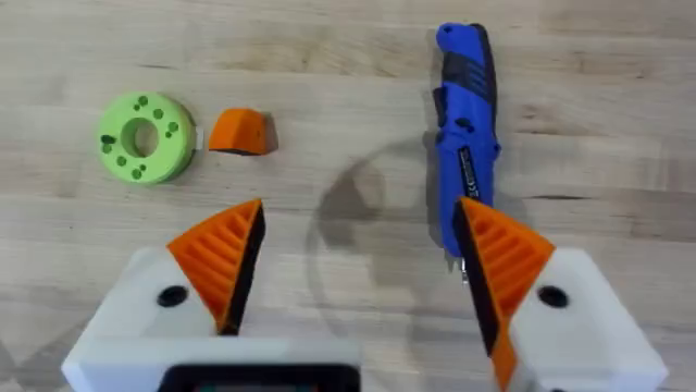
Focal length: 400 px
### Looking at the lime-green disc, how wide is it? Tell me briefly.
The true width of the lime-green disc is 0.09 m.

